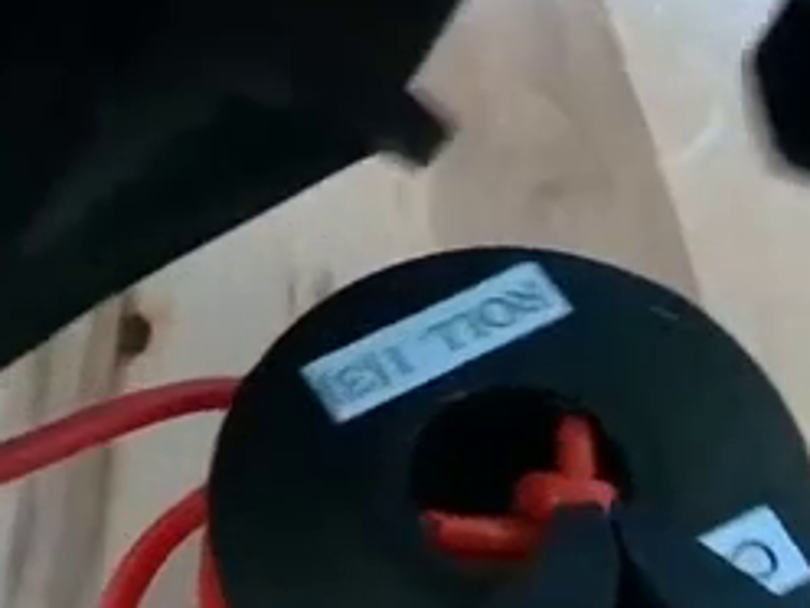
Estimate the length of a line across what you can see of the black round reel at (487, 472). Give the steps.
Actual size: about 6.2 cm
Edges: (214, 555), (771, 388)
Size in pixels = sqrt((771 - 214)^2 + (555 - 388)^2) = 581 px
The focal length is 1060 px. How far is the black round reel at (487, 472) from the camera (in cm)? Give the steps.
Depth = focal length * actual size / size in pixels = 1060 * 6.2 / 581 = 11.3 cm
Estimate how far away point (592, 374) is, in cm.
11.7
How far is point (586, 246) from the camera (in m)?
0.16
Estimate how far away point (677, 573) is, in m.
0.08
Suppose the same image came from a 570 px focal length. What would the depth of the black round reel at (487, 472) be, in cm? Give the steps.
Depth = focal length * actual size / size in pixels = 570 * 6.2 / 581 = 6.1 cm
